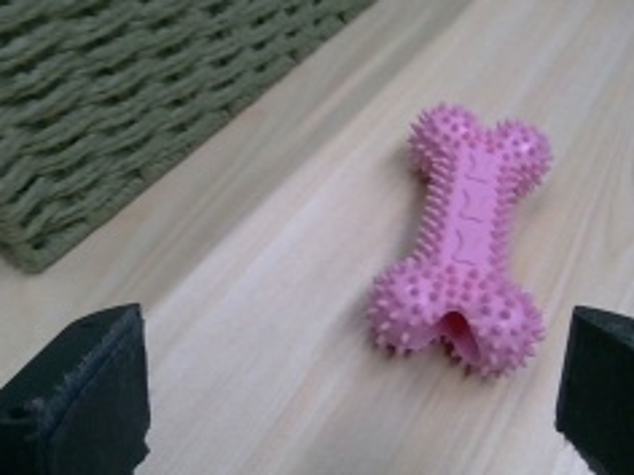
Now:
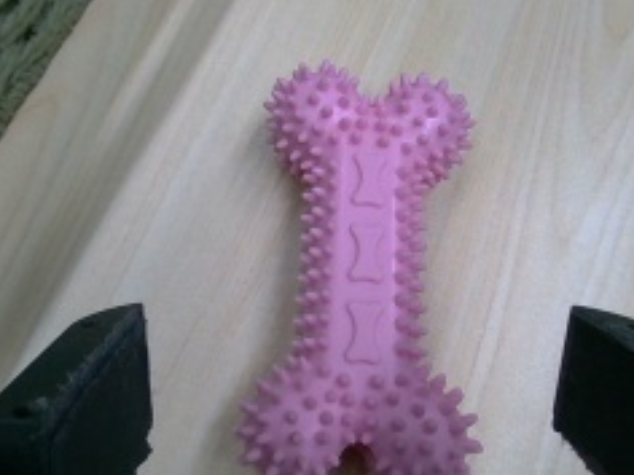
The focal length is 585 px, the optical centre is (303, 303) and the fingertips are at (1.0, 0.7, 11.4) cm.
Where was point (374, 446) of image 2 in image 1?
[467, 313]
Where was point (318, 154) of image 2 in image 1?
[445, 151]
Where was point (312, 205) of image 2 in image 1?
[438, 178]
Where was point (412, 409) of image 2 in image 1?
[497, 291]
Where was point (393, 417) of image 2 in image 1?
[483, 294]
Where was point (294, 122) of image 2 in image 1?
[431, 131]
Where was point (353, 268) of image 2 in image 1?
[464, 210]
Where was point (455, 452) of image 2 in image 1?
[526, 325]
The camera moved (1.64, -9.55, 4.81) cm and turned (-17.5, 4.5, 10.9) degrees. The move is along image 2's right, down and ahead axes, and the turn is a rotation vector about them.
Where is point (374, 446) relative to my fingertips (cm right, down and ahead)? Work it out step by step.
In image 1: (467, 313)
Lens distortion: small
Without the rotation = (467, 313) rotated by (17.5, -4.5, -10.9) degrees = (407, 103)
Disparity in y = 103 − 446 = -343 px
Pixels from centre = 103 − 303 = -200 px
Depth = (focal length × move down − pixels from centre × move ahead) ÷ disparity = (585 × (-9.55) − (-200) × 4.81) ÷ (-343) = (-5586.75 − (-962)) ÷ (-343) = -4624.75 ÷ (-343) = 13.5 cm
Right of the camera = (x − centre x) × depth ÷ focal length = (374 − 303) × 13.5 ÷ 585 = 1.6 cm
Down from the camera = (y − centre y) × depth ÷ focal length = (446 − 303) × 13.5 ÷ 585 = 3.3 cm
Offset = (right, down, depth) − fingertips = (1.6, 3.3, 13.5) − (1.0, 0.7, 11.4) = (0.6, 2.6, 2.1) cm
Between the fingers? no
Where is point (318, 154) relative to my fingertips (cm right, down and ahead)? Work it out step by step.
In image 1: (445, 151)
Lens distortion: small
Without the rotation = (445, 151) rotated by (17.5, -4.5, -10.9) degrees = (361, -83)
Disparity in y = -83 − 154 = -237 px
Pixels from centre = -83 − 303 = -386 px
Depth = (focal length × move down − pixels from centre × move ahead) ÷ disparity = (585 × (-9.55) − (-386) × 4.81) ÷ (-237) = (-5586.75 − (-1856.66)) ÷ (-237) = -3730.09 ÷ (-237) = 15.7 cm
Right of the camera = (x − centre x) × depth ÷ focal length = (318 − 303) × 15.7 ÷ 585 = 0.4 cm
Down from the camera = (y − centre y) × depth ÷ focal length = (154 − 303) × 15.7 ÷ 585 = -4.0 cm
Offset = (right, down, depth) − fingertips = (0.4, -4.0, 15.7) − (1.0, 0.7, 11.4) = (-0.6, -4.7, 4.3) cm
Between the fingers? no
